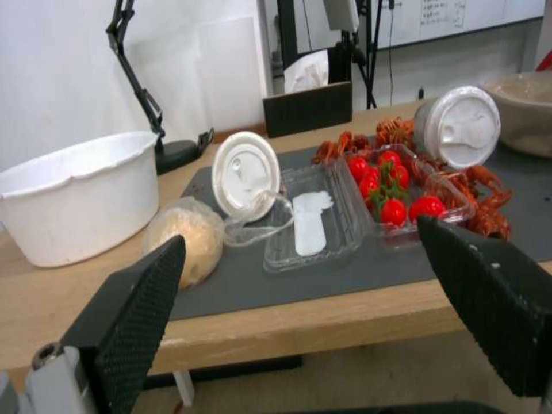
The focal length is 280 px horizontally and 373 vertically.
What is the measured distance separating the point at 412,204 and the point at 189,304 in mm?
242

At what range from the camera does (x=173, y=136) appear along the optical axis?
2.776 ft

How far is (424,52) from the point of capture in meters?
2.59

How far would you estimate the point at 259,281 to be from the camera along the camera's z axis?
0.925 feet

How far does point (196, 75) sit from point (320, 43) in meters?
2.04

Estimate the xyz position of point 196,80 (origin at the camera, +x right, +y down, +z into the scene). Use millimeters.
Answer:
(-224, -280, 797)

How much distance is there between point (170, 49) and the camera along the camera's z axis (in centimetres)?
77.6

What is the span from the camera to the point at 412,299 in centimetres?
22.9

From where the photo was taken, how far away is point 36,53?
779 millimetres

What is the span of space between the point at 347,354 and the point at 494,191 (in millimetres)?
956

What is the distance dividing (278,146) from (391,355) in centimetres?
82.6

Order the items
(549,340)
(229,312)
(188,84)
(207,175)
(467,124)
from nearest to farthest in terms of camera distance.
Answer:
(549,340)
(229,312)
(467,124)
(207,175)
(188,84)

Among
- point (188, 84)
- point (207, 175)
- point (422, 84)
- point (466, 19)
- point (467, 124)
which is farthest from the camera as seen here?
point (422, 84)

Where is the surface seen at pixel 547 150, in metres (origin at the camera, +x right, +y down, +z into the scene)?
(0.365, -0.061, 0.370)

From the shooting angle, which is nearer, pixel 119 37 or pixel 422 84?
pixel 119 37

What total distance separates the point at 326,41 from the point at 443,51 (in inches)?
44.04

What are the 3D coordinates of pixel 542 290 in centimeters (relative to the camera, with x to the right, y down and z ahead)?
(6.8, 1.5, 7.0)

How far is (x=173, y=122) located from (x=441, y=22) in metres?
2.46

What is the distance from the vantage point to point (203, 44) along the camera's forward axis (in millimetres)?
727

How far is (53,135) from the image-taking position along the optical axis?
850 mm

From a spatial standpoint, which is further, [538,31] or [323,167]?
[538,31]

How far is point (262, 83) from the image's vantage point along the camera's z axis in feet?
2.53

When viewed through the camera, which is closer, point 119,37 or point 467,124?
point 467,124
